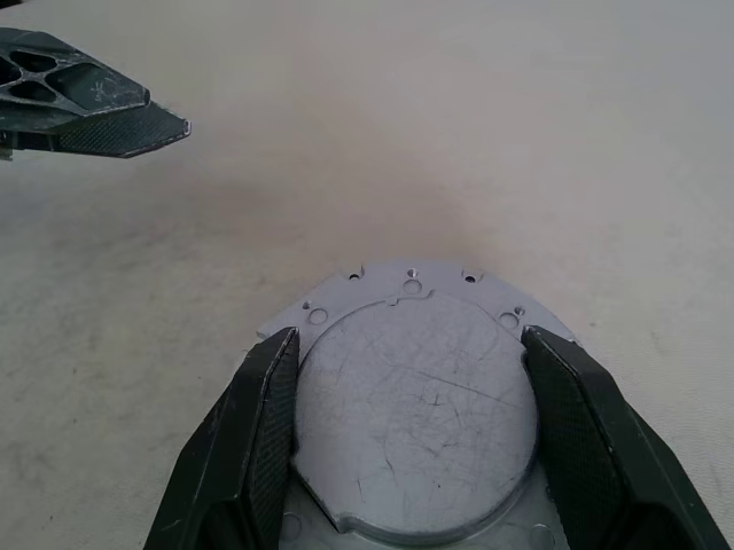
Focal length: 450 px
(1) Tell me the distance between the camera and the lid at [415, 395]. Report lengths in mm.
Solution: 94
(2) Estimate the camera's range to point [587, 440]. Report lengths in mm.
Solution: 72
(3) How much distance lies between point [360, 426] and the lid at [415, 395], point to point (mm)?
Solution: 13
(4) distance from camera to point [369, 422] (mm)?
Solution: 90
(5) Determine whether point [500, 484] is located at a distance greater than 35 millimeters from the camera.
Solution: Yes.
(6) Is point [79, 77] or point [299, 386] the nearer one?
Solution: point [299, 386]
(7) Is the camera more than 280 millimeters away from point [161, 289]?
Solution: No.
